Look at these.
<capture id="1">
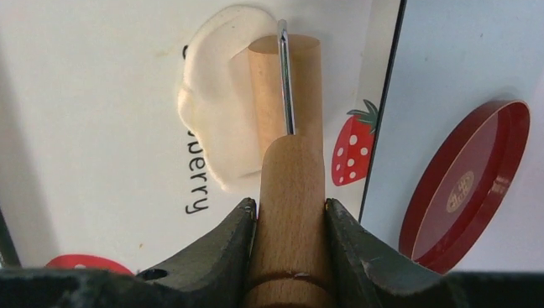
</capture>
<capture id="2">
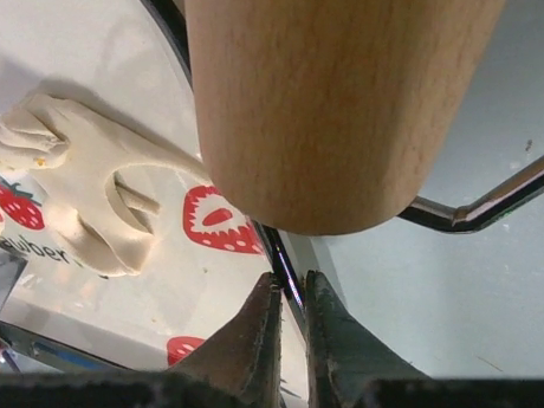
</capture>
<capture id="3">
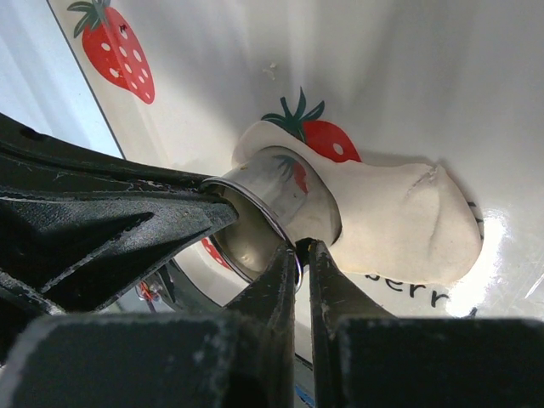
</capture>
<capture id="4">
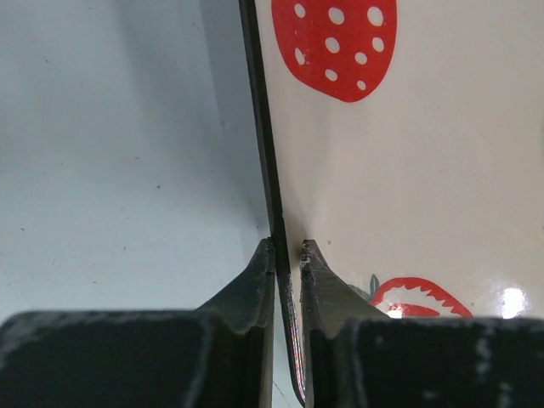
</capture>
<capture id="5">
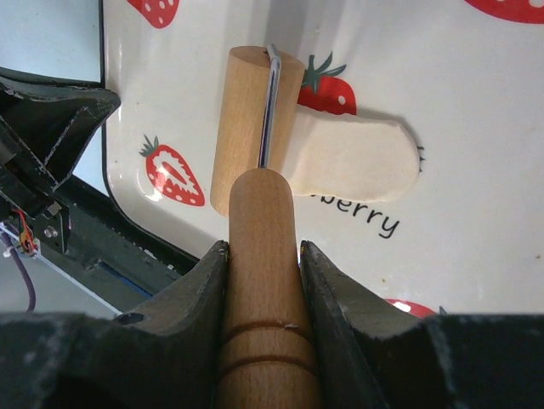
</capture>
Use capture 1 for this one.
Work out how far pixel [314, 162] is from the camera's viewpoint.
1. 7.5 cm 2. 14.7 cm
2. 14.7 cm
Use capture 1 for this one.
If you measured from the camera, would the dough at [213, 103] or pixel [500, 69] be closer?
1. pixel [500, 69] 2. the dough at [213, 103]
2. the dough at [213, 103]
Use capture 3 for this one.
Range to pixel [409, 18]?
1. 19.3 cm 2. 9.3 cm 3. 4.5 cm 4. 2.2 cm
2. 9.3 cm
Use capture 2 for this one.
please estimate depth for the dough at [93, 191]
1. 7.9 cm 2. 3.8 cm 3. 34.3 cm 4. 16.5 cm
4. 16.5 cm
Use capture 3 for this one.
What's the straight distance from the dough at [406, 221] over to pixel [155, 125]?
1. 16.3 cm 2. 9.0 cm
1. 16.3 cm
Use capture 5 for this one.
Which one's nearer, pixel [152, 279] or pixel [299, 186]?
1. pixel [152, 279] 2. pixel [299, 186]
2. pixel [299, 186]
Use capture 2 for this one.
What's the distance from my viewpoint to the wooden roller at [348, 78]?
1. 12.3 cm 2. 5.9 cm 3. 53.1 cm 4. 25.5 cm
2. 5.9 cm
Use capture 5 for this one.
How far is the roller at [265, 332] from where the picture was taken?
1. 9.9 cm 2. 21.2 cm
1. 9.9 cm
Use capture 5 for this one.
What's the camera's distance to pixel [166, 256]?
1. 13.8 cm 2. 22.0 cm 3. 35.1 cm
3. 35.1 cm
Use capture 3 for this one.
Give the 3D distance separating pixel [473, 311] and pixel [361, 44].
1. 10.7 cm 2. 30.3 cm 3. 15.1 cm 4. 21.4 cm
1. 10.7 cm
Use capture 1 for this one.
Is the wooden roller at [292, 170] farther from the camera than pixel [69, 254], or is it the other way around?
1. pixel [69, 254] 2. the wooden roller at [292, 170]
1. pixel [69, 254]
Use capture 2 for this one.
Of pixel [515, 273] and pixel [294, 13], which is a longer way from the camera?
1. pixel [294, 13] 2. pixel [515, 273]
2. pixel [515, 273]
